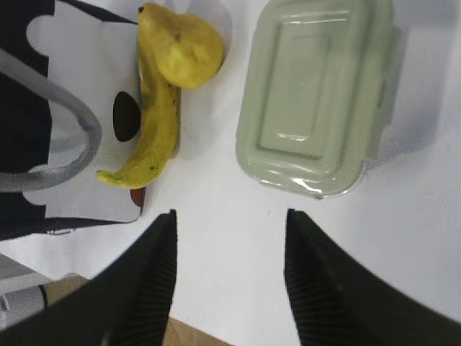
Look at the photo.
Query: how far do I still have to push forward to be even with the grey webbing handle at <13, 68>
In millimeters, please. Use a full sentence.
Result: Depth-wise, along the approach, the grey webbing handle at <13, 68> lies in front of the fingers by 202 millimeters.
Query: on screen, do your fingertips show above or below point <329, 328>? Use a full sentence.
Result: The fingertips appear above point <329, 328> in the photo.
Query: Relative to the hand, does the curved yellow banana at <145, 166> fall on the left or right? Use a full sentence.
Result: The lateral correction needed for the curved yellow banana at <145, 166> is to the left.
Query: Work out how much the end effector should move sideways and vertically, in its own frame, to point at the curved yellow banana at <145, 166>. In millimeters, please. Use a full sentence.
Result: To line the gripper up with the curved yellow banana at <145, 166> in its own frame, it should move 80 millimeters left and 79 millimeters down.
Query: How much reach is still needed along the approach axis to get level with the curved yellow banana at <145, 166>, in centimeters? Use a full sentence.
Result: Along the gripper's pointing direction, the curved yellow banana at <145, 166> lies ahead of the fingertips by 22.3 centimeters.
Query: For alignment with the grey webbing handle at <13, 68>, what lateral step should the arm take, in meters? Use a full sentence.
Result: In the left-right direction, the grey webbing handle at <13, 68> is displaced from the claw by 0.173 meters left.
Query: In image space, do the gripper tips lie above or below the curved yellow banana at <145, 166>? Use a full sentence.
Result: In the camera image, the gripper tips are below the curved yellow banana at <145, 166>.
